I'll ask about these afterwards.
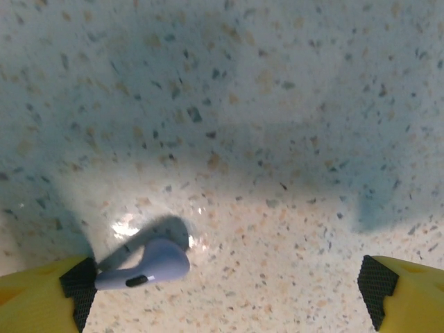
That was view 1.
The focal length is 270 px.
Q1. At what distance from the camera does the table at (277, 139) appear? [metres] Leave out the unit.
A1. 0.085

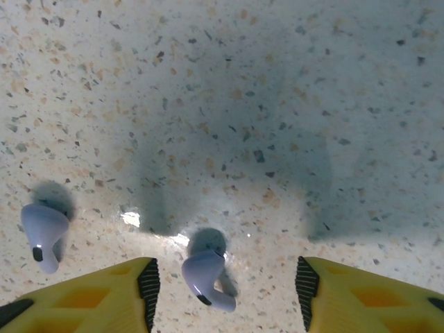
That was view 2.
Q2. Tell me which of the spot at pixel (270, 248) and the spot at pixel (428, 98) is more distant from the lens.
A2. spot at pixel (270, 248)

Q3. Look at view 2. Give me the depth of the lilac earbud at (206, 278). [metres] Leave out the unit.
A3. 0.101

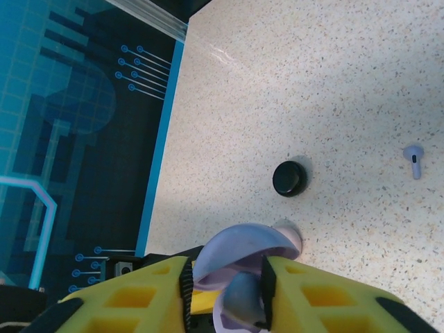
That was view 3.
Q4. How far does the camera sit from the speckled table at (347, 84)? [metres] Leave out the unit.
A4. 0.340

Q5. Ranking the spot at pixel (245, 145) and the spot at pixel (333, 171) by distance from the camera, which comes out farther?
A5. spot at pixel (245, 145)

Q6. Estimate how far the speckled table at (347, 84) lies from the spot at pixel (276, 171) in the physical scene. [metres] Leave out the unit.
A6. 0.142

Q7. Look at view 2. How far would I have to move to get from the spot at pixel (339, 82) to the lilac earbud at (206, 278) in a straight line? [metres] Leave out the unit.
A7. 0.081

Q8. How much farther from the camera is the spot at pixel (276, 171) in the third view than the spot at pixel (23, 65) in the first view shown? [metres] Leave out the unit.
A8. 0.308

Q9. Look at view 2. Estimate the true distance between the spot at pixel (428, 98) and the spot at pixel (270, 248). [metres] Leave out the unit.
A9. 0.073

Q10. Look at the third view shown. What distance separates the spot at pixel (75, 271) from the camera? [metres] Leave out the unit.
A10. 0.641

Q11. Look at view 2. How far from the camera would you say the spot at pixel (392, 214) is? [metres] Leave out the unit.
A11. 0.098

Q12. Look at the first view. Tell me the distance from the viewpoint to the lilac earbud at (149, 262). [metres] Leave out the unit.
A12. 0.088

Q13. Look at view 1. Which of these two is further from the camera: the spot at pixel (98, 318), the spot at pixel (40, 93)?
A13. spot at pixel (98, 318)

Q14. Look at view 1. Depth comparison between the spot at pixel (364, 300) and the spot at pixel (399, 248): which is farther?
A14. spot at pixel (399, 248)

